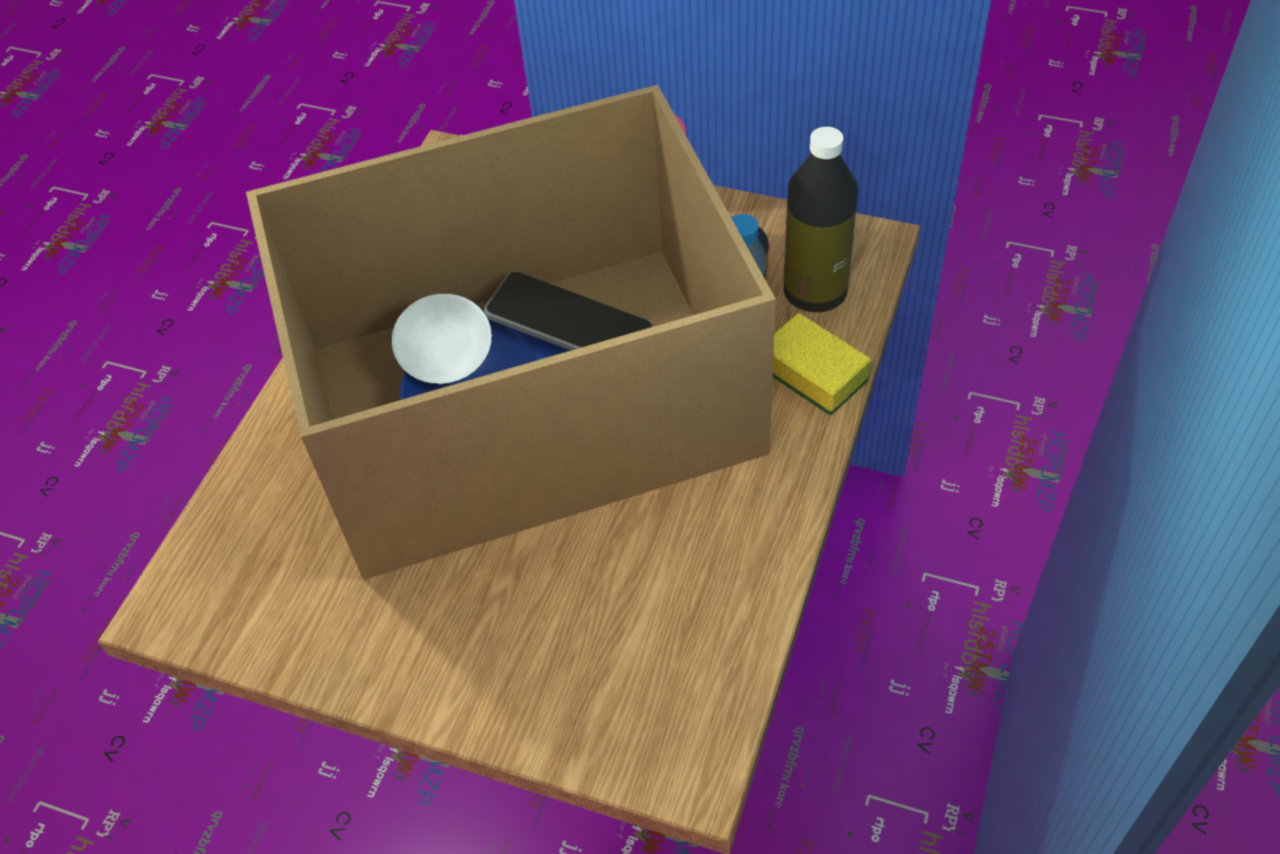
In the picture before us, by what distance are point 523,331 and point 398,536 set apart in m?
0.248

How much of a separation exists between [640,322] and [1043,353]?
1.339 meters

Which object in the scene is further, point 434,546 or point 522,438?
point 434,546

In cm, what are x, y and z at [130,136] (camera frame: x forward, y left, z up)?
(296.3, 114.4, 65.2)

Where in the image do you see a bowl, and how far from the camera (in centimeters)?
(441, 338), 130.8 centimeters

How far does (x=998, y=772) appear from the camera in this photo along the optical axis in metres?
1.803

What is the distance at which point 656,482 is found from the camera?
1.244 meters

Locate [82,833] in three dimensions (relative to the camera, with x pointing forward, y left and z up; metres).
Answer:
(1.985, 0.839, -0.612)

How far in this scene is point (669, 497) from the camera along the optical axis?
1247 mm

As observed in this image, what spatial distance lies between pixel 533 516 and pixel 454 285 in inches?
11.53

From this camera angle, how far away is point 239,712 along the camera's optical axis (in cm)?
209.1

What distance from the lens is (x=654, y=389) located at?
113.5 centimetres

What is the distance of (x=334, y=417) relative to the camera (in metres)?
1.323

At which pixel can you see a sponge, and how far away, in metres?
[818,364], 1.289 metres

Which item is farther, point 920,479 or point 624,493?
point 920,479

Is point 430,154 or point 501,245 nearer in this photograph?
point 430,154

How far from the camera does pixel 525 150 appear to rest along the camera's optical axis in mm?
1269

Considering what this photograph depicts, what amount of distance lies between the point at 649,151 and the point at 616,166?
0.036 meters

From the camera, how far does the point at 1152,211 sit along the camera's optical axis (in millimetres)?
2647
